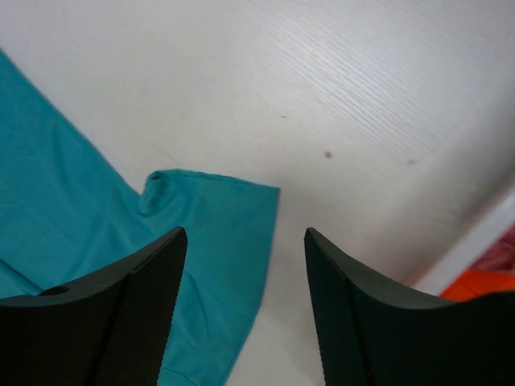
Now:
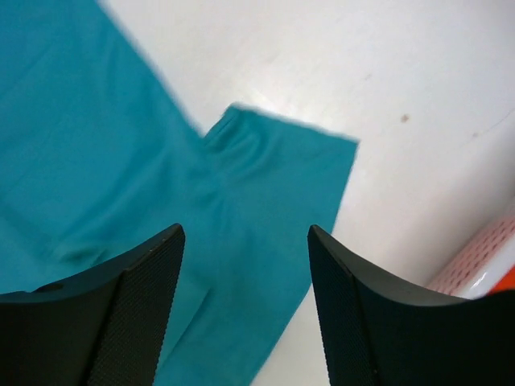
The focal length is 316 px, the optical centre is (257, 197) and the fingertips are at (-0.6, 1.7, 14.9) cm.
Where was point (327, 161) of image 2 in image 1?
[250, 212]
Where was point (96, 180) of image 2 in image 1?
[68, 244]
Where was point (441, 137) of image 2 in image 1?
[370, 170]
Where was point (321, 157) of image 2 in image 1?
[244, 208]
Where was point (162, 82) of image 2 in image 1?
[99, 156]
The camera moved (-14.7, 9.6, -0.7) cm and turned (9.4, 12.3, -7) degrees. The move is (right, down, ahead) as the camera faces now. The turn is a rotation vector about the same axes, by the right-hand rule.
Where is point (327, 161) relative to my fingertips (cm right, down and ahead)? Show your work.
Match in image 1: (250, 212)
Lens distortion: small
Corrected for the turn = (250, 212) rotated by (-9.4, -12.3, 7) degrees = (175, 261)
Parallax in x = 175 - 327 = -152 px
Pixels from centre = 175 - 257 = -82 px
Depth = (focal length * move right - pixels from centre * move ahead) / parallax = (316 * (-14.7) - (-82) * (-0.7)) / (-152) = (-4645.2 - 57.4) / (-152) = -4702.6 / (-152) = 30.9 cm
Right of the camera = (x - centre x) * depth / focal length = (327 - 257) * 30.9 / 316 = 6.8 cm
Down from the camera = (y - centre y) * depth / focal length = (161 - 197) * 30.9 / 316 = -3.5 cm
From the fingertips = (right, down, depth) - fingertips = (6.8, -3.5, 30.9) - (-0.6, 1.7, 14.9) = (7.4, -5.2, 16.0) cm
If I closed now, would that point be between the fingertips? no
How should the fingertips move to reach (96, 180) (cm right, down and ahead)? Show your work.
Match in image 1: (68, 244)
Lens distortion: small
Corrected for the turn = (68, 244) rotated by (-9.4, -12.3, 7) degrees = (-59, 279)
Parallax in x = -59 - 96 = -155 px
Pixels from centre = -59 - 257 = -316 px
Depth = (focal length * move right - pixels from centre * move ahead) / parallax = (316 * (-14.7) - (-316) * (-0.7)) / (-155) = (-4645.2 - 221.2) / (-155) = -4866.4 / (-155) = 31.4 cm
Right of the camera: about -16.2 cm
Down from the camera: about -1.7 cm
From the fingertips = (right, down, depth) - fingertips = (-16.2, -1.7, 31.4) - (-0.6, 1.7, 14.9) = (-15.6, -3.4, 16.5) cm
If I closed now, would that point be between the fingertips? no
